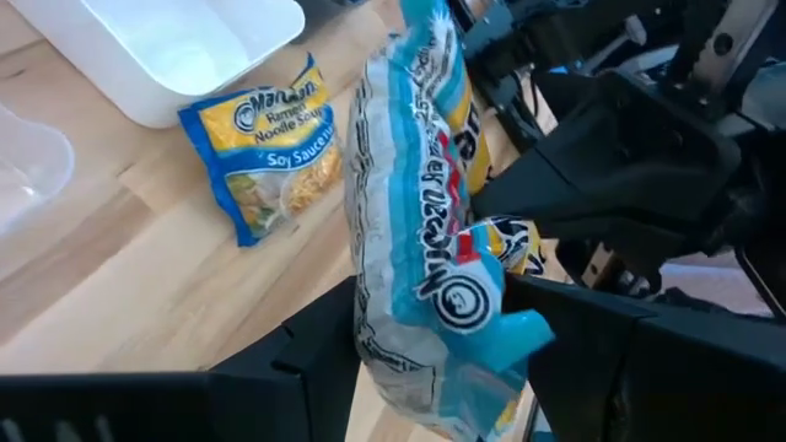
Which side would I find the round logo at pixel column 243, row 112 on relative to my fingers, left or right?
left
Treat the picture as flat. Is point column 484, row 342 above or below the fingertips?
Below
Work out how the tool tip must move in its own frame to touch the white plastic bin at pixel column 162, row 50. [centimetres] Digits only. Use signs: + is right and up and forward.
-19.2, 7.9, 23.6
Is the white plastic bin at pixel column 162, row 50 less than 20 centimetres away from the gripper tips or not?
No
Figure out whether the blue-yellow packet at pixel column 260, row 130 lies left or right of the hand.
left
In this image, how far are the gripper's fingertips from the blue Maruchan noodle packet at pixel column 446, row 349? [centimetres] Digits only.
3.1
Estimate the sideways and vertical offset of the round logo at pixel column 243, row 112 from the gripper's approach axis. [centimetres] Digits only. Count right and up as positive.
-11.9, 3.5
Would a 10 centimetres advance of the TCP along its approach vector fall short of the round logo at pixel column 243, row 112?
Yes
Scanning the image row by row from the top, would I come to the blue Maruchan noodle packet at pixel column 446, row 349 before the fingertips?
No
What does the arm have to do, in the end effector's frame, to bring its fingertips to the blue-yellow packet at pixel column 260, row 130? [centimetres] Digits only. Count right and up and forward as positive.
-11.4, 2.0, 21.0
